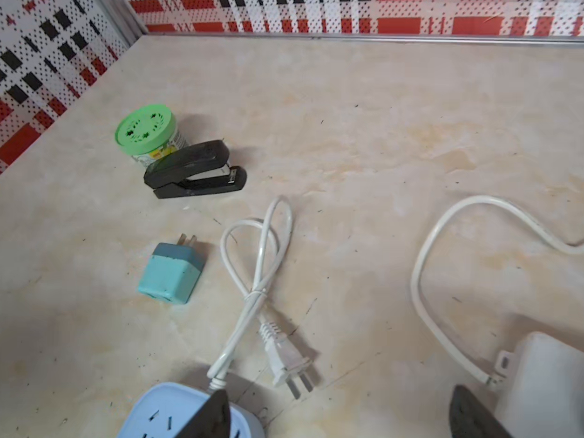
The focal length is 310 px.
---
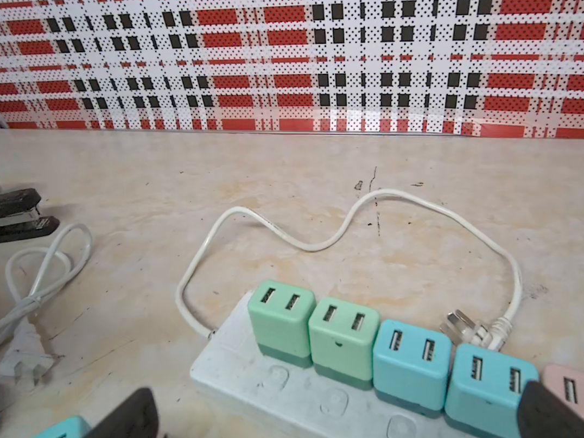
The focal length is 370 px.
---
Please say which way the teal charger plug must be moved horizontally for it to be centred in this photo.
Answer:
left
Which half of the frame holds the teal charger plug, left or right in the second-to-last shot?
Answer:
left
